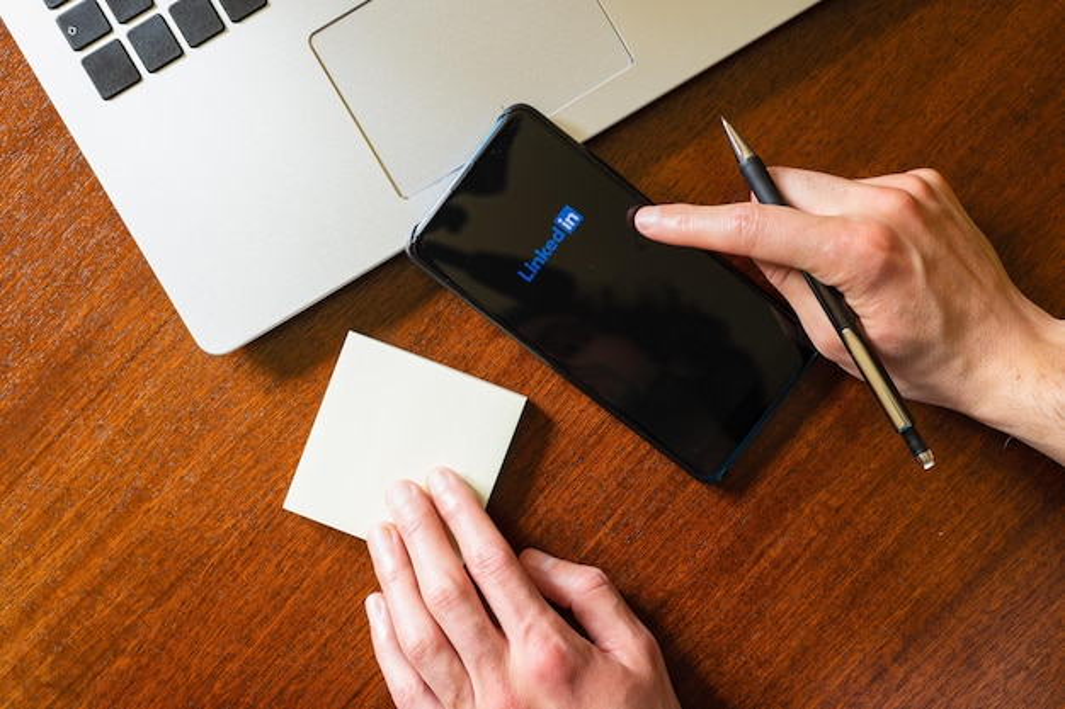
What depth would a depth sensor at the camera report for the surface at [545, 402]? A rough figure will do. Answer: 0.47 m
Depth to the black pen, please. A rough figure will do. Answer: 0.42 m
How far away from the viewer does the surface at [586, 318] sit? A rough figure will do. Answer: 0.45 m
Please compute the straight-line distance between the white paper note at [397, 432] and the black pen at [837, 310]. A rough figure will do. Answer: 0.18 m
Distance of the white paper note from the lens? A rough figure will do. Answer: 0.46 m
